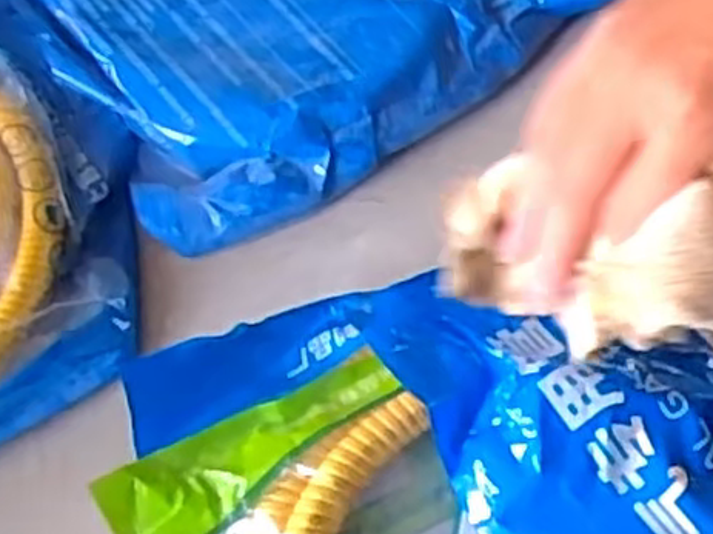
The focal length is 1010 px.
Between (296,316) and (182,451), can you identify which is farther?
(296,316)

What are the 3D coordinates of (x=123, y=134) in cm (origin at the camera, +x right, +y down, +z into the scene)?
(-11.7, -6.8, 52.9)

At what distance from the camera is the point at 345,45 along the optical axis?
51.6 centimetres

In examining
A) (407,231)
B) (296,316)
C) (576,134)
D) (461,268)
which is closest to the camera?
(576,134)

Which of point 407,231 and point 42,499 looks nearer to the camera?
point 42,499

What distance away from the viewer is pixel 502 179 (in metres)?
0.345

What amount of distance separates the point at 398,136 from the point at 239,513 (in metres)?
0.208

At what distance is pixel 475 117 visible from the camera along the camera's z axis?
1.726ft

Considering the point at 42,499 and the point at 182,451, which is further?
the point at 42,499

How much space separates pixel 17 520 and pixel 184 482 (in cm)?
10.0

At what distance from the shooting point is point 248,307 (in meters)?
0.506

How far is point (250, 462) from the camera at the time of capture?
0.396 meters

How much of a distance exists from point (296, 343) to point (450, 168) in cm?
13.3

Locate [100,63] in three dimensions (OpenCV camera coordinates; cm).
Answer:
(-13.0, -10.5, 53.0)

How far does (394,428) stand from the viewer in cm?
39.0

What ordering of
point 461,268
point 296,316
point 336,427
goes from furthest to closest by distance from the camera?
point 296,316 > point 336,427 > point 461,268

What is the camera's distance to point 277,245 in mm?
510

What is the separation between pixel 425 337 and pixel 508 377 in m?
0.034

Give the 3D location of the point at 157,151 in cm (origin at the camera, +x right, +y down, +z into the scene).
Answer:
(-10.0, -5.9, 52.5)

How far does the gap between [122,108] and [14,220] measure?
0.256 ft

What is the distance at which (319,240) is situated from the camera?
510 millimetres

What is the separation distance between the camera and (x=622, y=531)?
12.50 inches

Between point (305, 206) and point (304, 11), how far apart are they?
0.108 metres
